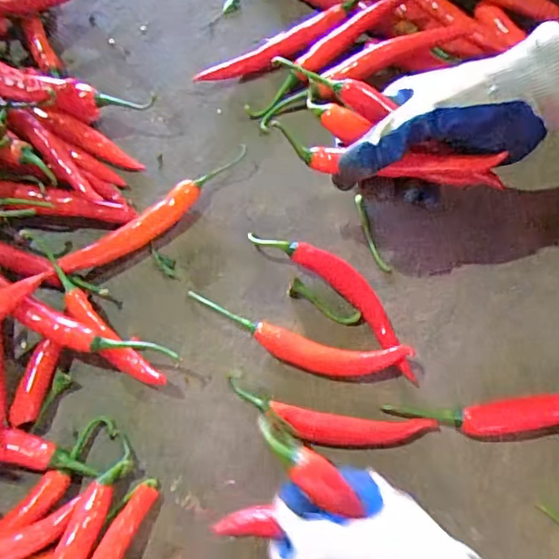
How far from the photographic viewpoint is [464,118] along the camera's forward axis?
1.049ft

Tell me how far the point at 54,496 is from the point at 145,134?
0.946 ft

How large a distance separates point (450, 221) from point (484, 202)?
30 mm

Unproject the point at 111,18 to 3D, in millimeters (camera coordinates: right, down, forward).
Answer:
(-157, -244, 503)

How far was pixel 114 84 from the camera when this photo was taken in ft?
1.59

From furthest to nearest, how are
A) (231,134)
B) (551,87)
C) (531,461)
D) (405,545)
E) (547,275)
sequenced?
(231,134)
(547,275)
(531,461)
(551,87)
(405,545)

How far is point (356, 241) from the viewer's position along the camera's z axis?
420mm

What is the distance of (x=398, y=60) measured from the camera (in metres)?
0.45

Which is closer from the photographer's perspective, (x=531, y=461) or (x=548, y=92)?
(x=548, y=92)

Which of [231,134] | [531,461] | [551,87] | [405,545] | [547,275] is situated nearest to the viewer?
[405,545]

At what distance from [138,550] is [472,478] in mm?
220

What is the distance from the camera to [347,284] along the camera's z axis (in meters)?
0.40

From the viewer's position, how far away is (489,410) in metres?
0.36

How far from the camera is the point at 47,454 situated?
346 millimetres

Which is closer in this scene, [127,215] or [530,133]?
[530,133]

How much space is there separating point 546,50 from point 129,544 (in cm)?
38.4

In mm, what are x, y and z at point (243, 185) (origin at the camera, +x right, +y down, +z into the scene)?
(-29, -76, 439)

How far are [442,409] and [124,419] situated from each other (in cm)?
21.7

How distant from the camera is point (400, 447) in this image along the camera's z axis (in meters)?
0.36

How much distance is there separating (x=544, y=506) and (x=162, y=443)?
25.3 cm

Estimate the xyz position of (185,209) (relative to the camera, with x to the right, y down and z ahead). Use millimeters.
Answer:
(-74, -55, 422)

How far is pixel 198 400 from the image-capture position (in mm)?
376

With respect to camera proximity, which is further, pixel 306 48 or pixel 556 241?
pixel 306 48
